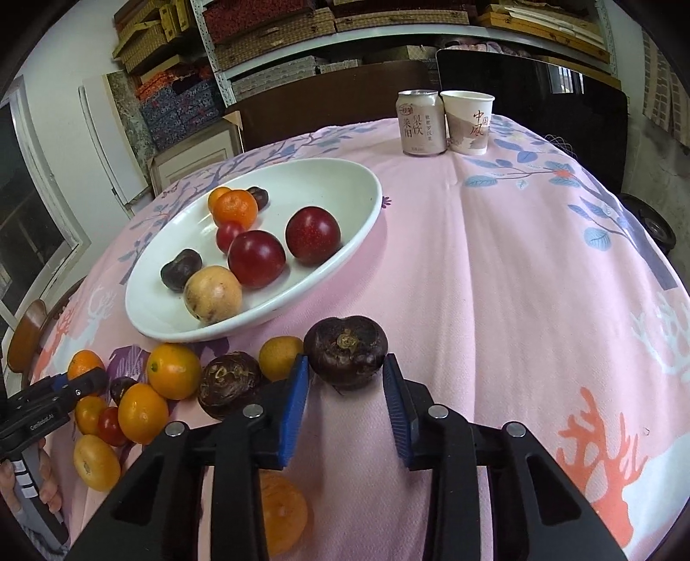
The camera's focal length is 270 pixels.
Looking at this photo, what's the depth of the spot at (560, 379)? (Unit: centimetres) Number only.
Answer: 9.6
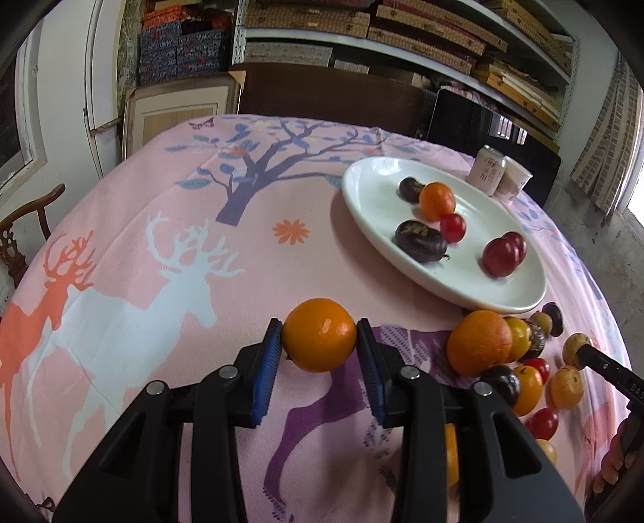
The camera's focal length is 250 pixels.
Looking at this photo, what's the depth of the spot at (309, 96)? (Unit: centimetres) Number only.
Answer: 89.1
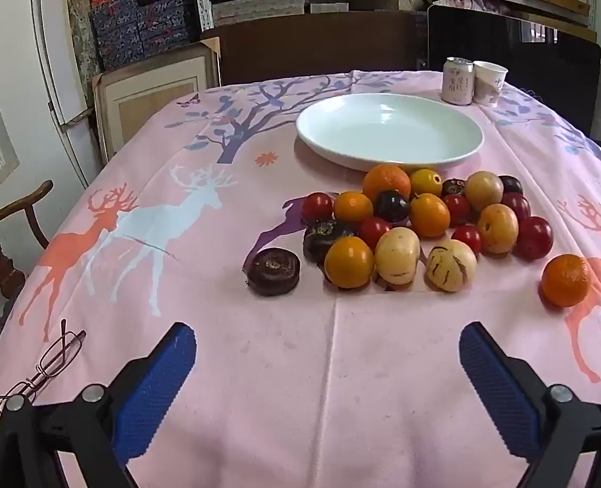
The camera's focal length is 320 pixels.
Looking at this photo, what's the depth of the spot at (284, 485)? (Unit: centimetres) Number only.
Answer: 14.1
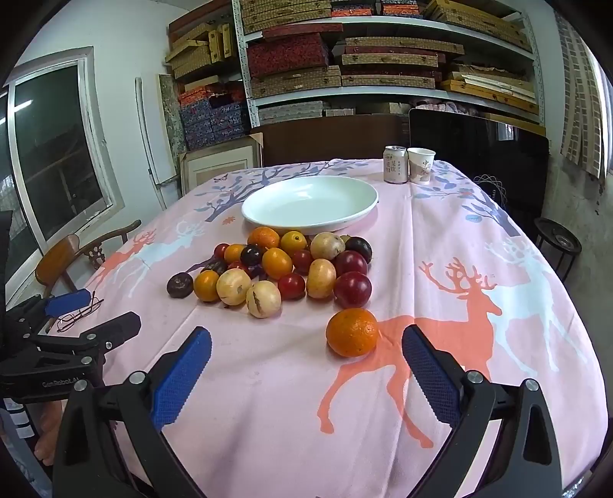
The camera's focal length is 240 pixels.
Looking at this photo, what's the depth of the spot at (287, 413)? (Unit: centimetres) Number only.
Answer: 15.6
